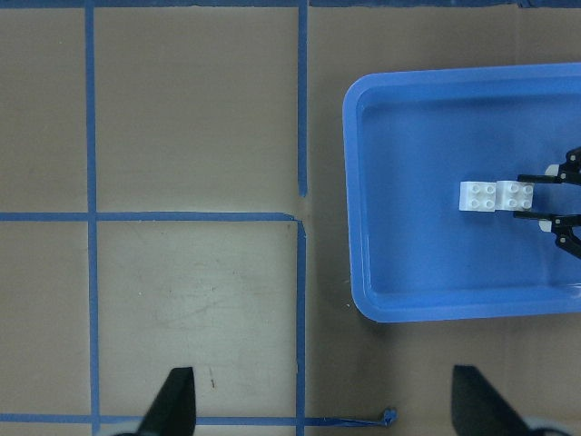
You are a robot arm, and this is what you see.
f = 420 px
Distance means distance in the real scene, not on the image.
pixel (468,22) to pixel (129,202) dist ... 433 millimeters.
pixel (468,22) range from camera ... 468 millimeters.
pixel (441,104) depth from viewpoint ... 471 millimeters.
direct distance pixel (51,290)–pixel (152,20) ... 331 millimeters.
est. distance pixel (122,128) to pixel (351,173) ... 265 millimeters.
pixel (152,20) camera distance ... 474 millimeters.
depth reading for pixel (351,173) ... 446 millimeters.
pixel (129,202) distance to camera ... 484 millimeters.
